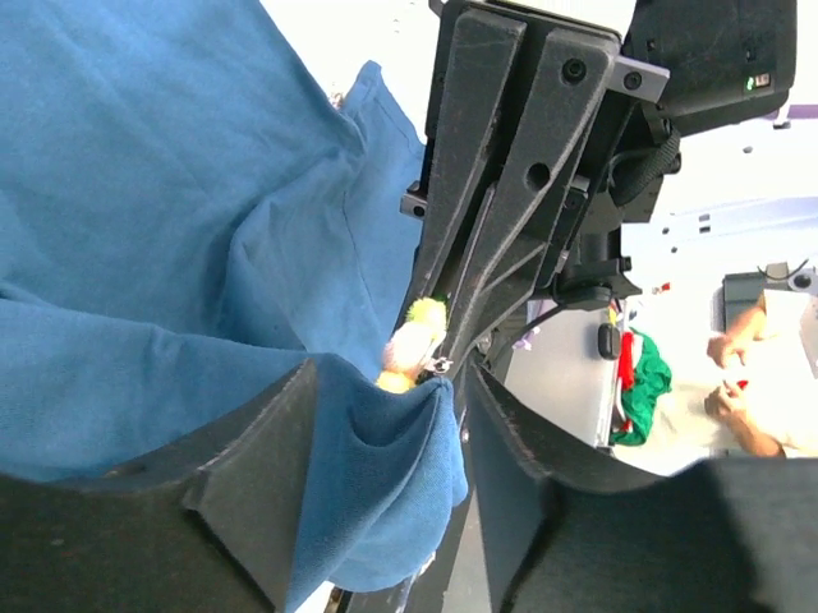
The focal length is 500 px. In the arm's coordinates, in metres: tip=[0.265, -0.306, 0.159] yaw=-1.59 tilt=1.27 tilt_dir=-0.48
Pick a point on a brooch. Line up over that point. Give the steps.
Brooch: pixel (409, 345)
Where the gripper would land: (390, 376)
Offset right in the picture ≈ 0.003 m
Offset up in the picture ≈ 0.009 m
Picture right, in the arm's axes = (cos(yaw), sin(yaw)) = (cos(-1.59), sin(-1.59)) = (-0.019, -1.000)
Picture up, in the arm's axes = (-sin(yaw), cos(yaw)) = (1.000, -0.019)
Move = offset right × picture right + offset up × picture up = 0.003 × (-0.019, -1.000) + 0.009 × (1.000, -0.019) = (0.009, -0.003) m
Goal = tip + move = (0.265, -0.306) + (0.009, -0.003) = (0.274, -0.309) m
Length of the move = √(0.009² + (-0.003)²) = 0.009 m
Lined up before moving (within 0.02 m)? 0.009 < 0.02, so yes
